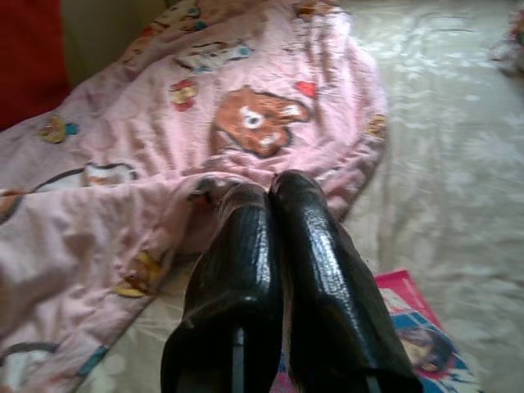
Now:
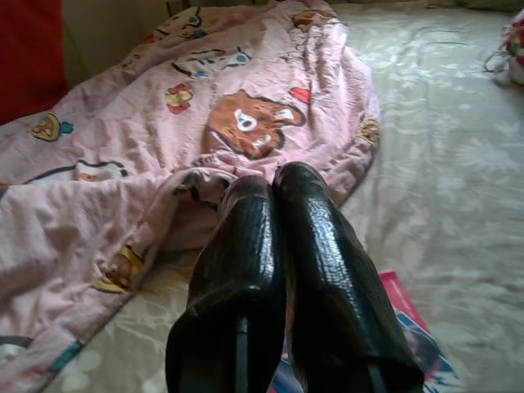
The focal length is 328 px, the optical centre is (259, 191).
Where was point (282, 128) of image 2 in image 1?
[289, 125]
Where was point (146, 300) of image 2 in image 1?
[166, 304]
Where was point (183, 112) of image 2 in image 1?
[189, 110]
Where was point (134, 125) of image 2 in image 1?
[140, 125]
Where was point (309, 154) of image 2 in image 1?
[317, 152]
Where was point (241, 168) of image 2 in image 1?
[252, 168]
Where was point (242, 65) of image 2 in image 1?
[245, 59]
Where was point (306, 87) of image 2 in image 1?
[311, 80]
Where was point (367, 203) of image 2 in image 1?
[377, 201]
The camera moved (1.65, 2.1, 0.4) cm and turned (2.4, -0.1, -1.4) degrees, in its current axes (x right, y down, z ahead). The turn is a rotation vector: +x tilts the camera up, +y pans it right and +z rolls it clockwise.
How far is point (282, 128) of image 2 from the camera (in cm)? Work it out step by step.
Match in image 1: (289, 125)
Lens distortion: small
Without the rotation = (289, 125) rotated by (-2.4, 0.1, 1.4) degrees = (291, 140)
Parallax in y = 140 - 128 = 12 px
Pixels from centre = 140 - 191 = -51 px
Depth = (focal length * move down - pixels from centre * move ahead) / parallax = (328 * 2.1 - (-51) * 0.4) / 12 = (688.8 - (-20.4)) / 12 = 709.2 / 12 = 59.1 cm
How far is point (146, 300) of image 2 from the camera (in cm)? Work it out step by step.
Match in image 1: (166, 304)
Lens distortion: small
Without the rotation = (166, 304) rotated by (-2.4, 0.1, 1.4) degrees = (162, 317)
Parallax in y = 317 - 300 = 17 px
Pixels from centre = 317 - 191 = 126 px
Depth = (focal length * move down - pixels from centre * move ahead) / parallax = (328 * 2.1 - 126 * 0.4) / 17 = (688.8 - 50.4) / 17 = 638.4 / 17 = 37.6 cm
